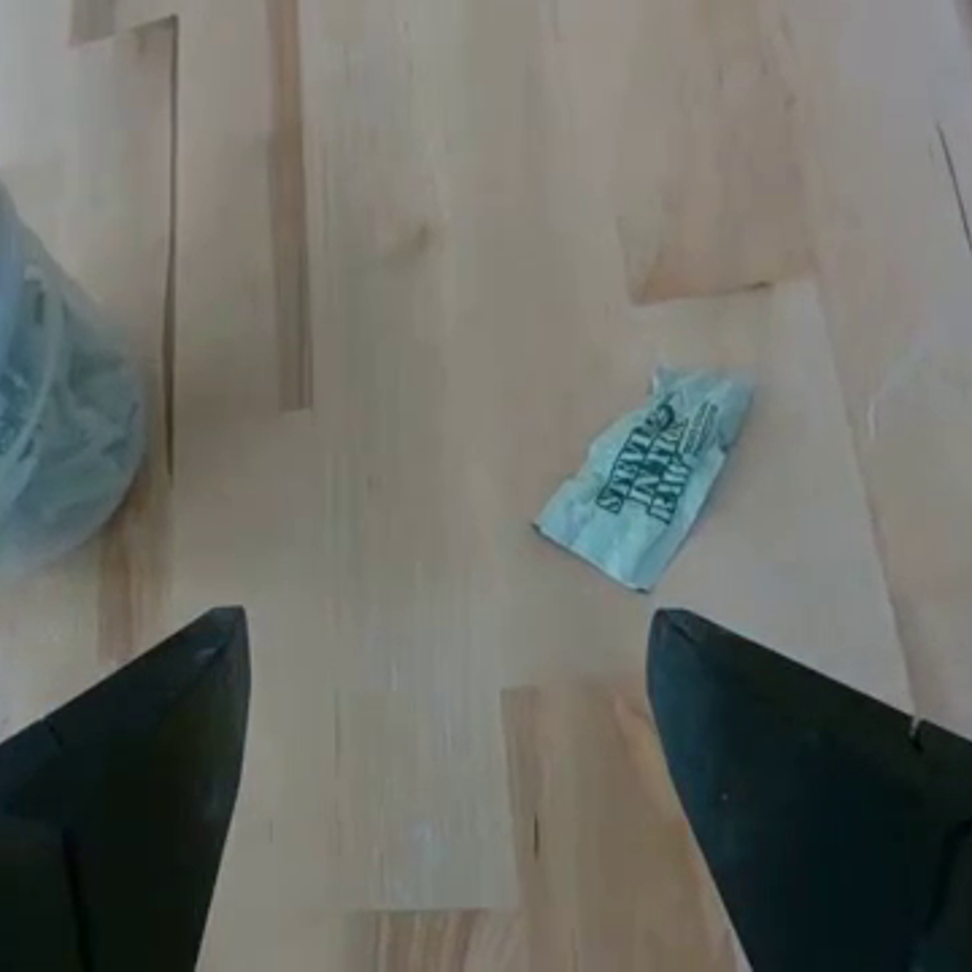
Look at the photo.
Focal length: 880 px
1. After rotating the picture half a turn, is the pale green Stevia sachet at x=619, y=514 on the right or left of the translucent round plastic cup?
Left.
2. If paper is unrolled rightward across the image from beyond both, which of the pale green Stevia sachet at x=619, y=514 or the translucent round plastic cup vanishes under it second?
The pale green Stevia sachet.
